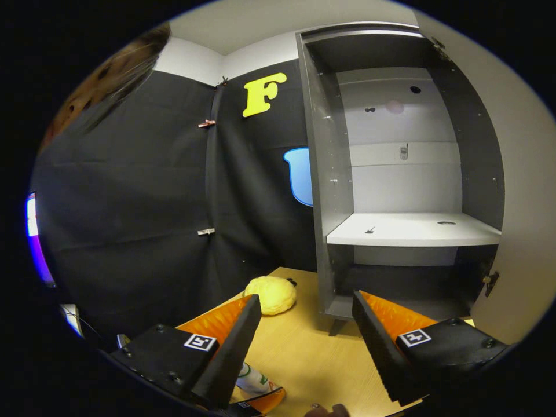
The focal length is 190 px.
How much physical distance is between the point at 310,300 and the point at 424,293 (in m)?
0.36

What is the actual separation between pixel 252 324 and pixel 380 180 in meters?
0.54

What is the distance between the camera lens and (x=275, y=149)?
0.81 metres

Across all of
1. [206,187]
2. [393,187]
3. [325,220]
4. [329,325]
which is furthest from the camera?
[206,187]

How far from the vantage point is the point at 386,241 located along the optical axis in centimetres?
27.7

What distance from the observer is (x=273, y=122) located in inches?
31.90

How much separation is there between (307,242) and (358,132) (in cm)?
52.8

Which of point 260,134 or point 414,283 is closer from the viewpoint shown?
point 414,283

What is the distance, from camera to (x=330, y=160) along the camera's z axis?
0.37 meters

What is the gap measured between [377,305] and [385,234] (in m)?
0.24

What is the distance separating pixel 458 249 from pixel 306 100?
2.059 ft

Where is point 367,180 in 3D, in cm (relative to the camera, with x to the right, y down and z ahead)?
(27.2, -9.8, 51.9)

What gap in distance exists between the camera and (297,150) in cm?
74.4

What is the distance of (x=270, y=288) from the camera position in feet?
1.56

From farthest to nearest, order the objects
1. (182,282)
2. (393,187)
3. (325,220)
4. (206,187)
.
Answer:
(206,187), (182,282), (393,187), (325,220)

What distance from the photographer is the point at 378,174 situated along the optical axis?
0.50 meters

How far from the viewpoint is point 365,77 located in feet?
1.49

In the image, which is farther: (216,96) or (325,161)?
(216,96)

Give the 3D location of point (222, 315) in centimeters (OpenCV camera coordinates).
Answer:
(-4.0, 8.0, 10.2)

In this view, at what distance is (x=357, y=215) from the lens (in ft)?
1.62

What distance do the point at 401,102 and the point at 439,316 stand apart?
68.6 cm

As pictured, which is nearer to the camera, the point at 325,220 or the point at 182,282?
the point at 325,220

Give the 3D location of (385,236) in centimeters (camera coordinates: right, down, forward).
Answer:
(18.9, 5.7, 28.7)
